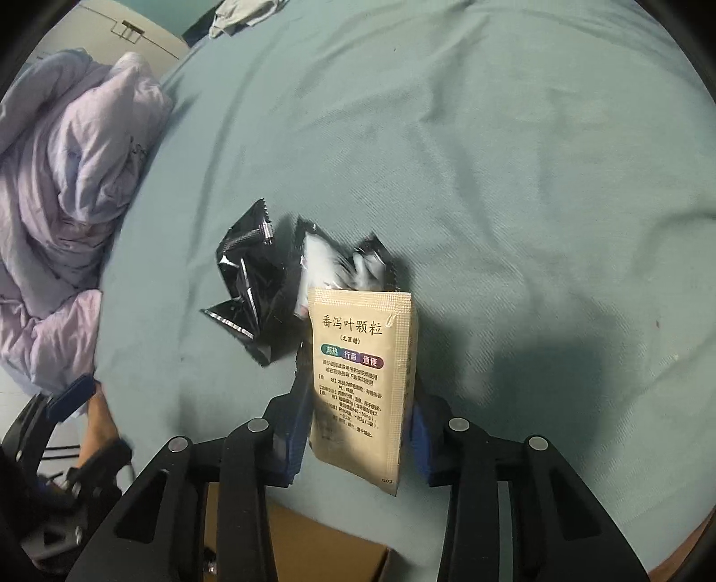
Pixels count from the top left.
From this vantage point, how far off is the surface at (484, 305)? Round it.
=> About 5 inches from the camera.
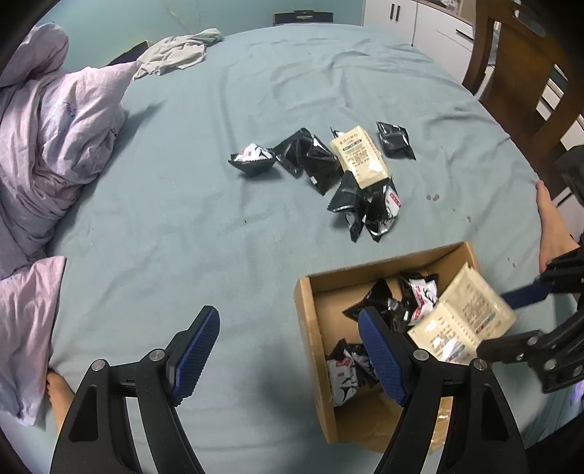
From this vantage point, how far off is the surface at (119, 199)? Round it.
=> About 11 inches from the camera.
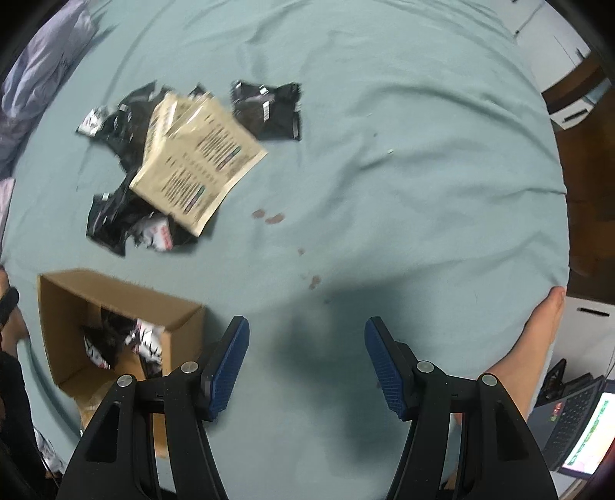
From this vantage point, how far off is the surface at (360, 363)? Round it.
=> About 8 inches from the camera.
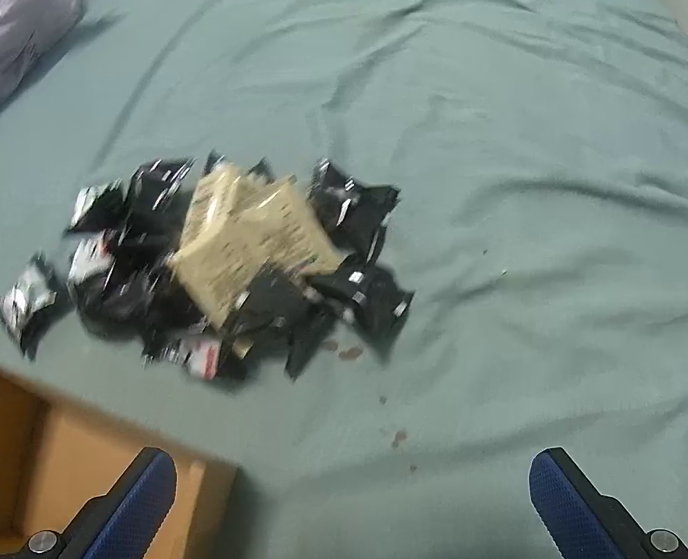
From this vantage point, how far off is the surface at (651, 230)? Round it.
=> About 10 inches from the camera.
